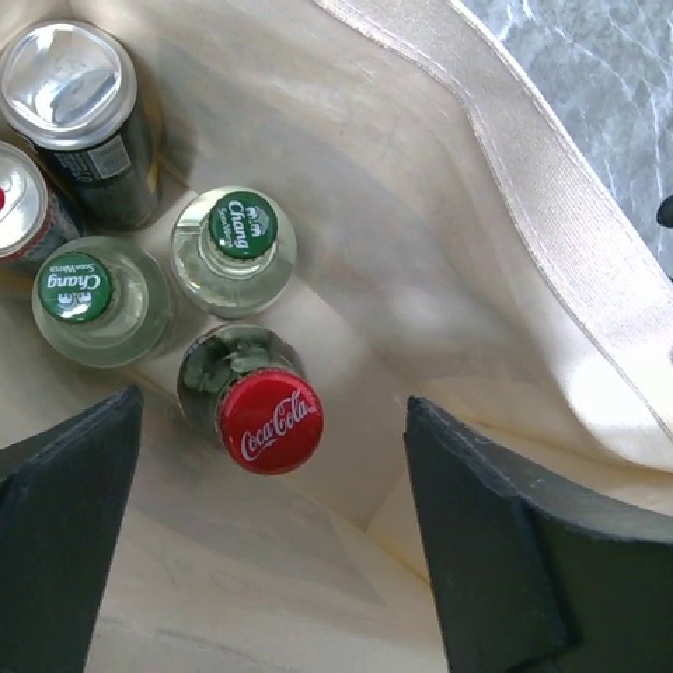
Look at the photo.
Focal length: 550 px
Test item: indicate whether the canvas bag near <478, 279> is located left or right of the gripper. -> right
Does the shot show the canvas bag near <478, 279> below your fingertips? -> no
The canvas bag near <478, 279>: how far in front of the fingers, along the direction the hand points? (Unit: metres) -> 0.090 metres
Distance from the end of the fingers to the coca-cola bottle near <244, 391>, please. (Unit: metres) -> 0.013 metres
